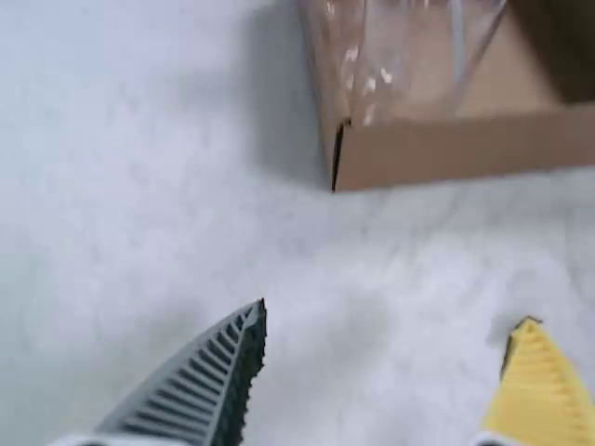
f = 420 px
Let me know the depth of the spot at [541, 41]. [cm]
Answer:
25.5 cm
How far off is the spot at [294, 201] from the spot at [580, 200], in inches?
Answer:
4.8 in
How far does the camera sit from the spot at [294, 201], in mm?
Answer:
187 mm
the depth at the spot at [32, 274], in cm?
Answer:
17.8 cm
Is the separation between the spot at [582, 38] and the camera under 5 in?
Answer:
no
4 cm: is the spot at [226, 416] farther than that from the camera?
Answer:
yes
